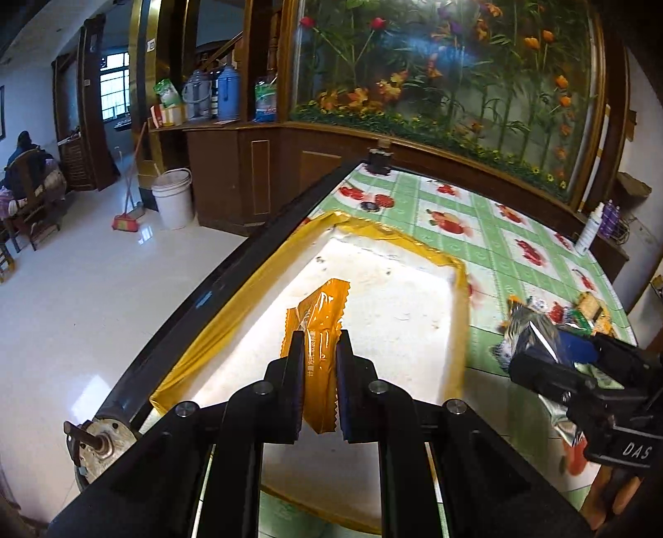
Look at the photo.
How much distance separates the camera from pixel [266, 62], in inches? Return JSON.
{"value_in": 44.6}

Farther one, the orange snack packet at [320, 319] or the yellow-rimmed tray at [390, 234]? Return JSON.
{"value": "yellow-rimmed tray"}

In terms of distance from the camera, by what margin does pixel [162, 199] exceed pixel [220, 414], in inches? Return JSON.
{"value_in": 54.7}

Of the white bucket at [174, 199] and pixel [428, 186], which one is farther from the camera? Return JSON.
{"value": "white bucket at [174, 199]"}

